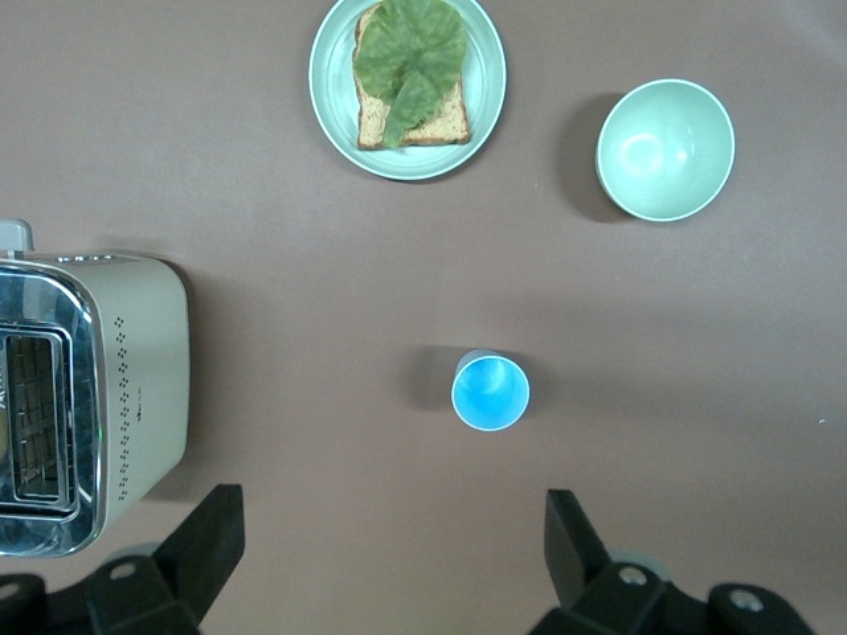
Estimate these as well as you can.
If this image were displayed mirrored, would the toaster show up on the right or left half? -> Right.
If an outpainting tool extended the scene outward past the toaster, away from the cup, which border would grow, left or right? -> Left.
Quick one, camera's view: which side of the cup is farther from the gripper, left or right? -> Right.
